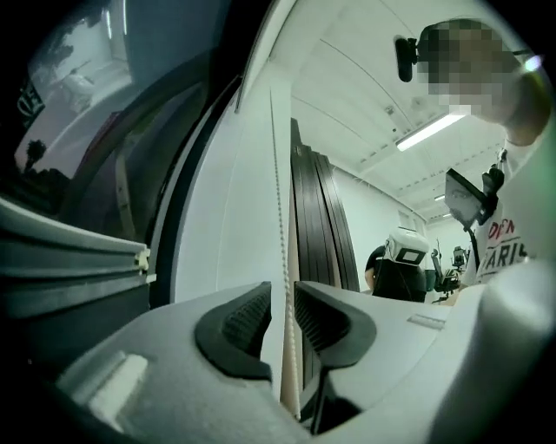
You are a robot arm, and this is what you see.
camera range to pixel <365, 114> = 123.0 cm.
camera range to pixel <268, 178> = 35.0 cm.
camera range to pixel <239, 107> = 38.7 cm.
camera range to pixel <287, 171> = 38.4 cm.
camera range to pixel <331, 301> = 6.4 cm.
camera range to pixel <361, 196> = 225.5 cm.
